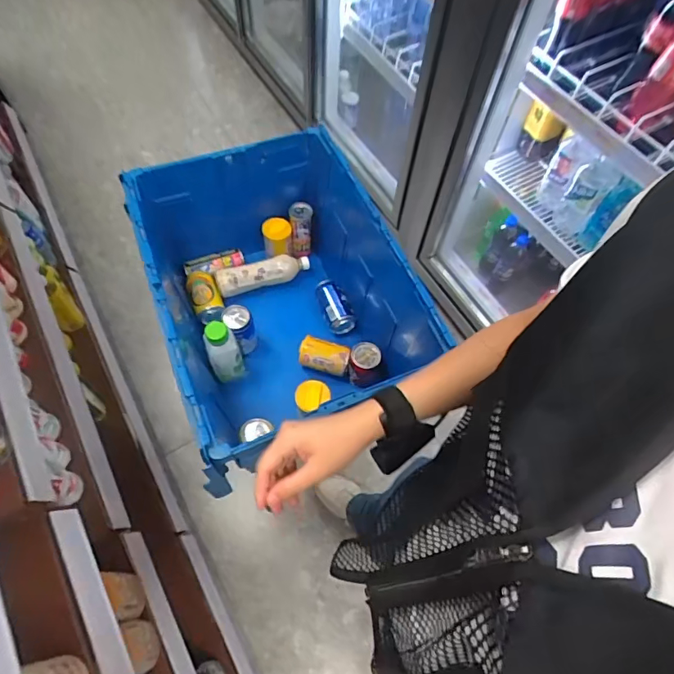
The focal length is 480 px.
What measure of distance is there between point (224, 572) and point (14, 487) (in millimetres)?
740

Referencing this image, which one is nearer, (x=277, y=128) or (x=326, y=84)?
(x=326, y=84)

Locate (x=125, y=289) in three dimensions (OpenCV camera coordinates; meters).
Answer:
(-0.681, -0.151, 1.536)

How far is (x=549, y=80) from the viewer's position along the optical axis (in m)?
0.942

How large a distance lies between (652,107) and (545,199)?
13.27 inches

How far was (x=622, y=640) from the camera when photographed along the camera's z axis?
0.634ft

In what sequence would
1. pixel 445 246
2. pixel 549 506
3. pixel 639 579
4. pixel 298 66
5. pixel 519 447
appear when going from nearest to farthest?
pixel 639 579
pixel 549 506
pixel 519 447
pixel 445 246
pixel 298 66

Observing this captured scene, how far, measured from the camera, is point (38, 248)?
1.318 meters

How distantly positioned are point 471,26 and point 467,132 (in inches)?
8.30

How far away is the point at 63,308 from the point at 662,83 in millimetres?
1398

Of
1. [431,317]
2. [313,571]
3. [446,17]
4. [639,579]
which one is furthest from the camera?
[313,571]

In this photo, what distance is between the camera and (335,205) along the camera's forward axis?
105.0 cm

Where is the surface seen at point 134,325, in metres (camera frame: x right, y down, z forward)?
(-0.656, -0.038, 1.547)

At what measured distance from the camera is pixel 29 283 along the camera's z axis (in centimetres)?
113.8

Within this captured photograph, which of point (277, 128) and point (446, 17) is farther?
point (277, 128)

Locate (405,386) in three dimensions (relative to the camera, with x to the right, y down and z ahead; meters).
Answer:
(0.070, 0.051, 0.488)

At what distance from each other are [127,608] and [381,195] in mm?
1340

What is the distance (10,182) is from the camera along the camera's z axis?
54.63 inches

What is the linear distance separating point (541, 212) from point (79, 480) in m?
1.168

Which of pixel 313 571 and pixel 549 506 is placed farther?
pixel 313 571

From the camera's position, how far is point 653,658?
181 millimetres

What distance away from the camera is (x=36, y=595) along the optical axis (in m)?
0.575

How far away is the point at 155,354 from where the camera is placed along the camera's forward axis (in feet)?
5.124
